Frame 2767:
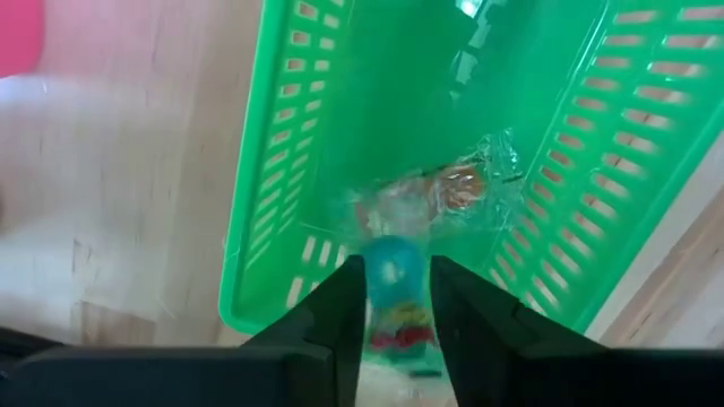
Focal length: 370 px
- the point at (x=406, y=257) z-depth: 11 cm
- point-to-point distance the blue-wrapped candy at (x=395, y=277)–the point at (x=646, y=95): 9 cm
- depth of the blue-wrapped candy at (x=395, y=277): 10 cm
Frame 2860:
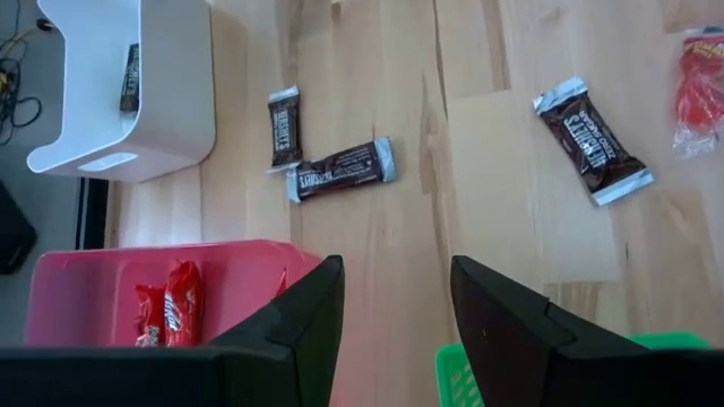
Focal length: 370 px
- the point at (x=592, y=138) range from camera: 21 cm
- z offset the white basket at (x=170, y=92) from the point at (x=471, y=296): 20 cm
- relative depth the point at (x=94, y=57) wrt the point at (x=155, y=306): 6 cm
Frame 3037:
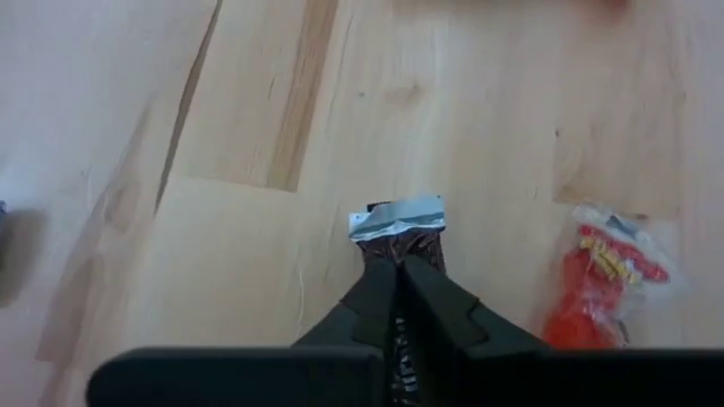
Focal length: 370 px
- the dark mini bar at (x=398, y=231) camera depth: 11 cm
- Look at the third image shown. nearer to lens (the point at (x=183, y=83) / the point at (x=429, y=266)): The point at (x=429, y=266)
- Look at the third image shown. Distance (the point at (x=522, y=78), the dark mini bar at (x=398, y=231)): 8 cm
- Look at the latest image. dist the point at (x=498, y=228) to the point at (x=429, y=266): 4 cm
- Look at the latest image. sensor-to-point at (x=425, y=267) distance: 10 cm
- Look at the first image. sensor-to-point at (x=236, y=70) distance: 14 cm
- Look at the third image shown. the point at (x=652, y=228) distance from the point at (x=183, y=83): 17 cm
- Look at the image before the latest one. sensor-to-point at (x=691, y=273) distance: 19 cm
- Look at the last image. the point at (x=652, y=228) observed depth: 12 cm
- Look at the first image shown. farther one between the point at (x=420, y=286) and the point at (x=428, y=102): The point at (x=428, y=102)
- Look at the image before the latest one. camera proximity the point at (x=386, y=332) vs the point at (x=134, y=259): The point at (x=386, y=332)
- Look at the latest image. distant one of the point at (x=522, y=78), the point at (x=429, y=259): The point at (x=522, y=78)
